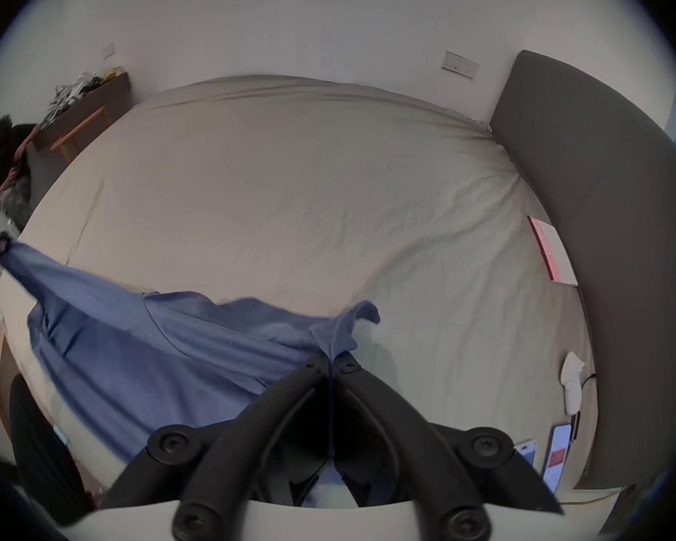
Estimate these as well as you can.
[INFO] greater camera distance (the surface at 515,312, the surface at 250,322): surface at 515,312
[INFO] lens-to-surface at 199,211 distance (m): 0.361
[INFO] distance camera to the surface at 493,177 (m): 0.558
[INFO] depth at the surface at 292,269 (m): 0.328
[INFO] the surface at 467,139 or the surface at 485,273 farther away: surface at 467,139
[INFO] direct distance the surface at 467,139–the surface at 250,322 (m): 0.933
